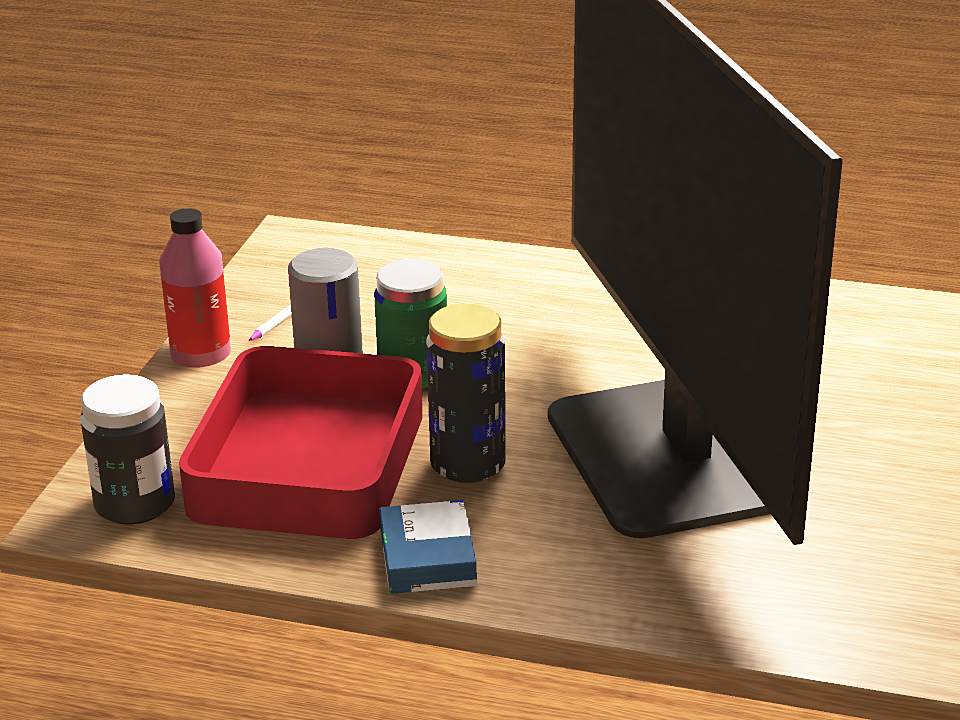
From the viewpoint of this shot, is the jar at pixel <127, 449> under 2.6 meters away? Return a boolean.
True
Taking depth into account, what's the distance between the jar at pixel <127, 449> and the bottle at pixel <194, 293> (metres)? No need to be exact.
0.3 meters.
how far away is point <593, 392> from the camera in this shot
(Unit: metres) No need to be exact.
1.7 meters.
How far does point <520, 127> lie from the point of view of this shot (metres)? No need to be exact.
3.9 meters.
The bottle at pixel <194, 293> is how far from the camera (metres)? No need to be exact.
1.7 meters.
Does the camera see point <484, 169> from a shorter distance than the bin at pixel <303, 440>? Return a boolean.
False
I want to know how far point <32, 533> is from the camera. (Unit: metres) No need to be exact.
1.5 meters.
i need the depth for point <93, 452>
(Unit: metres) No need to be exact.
1.5 meters.
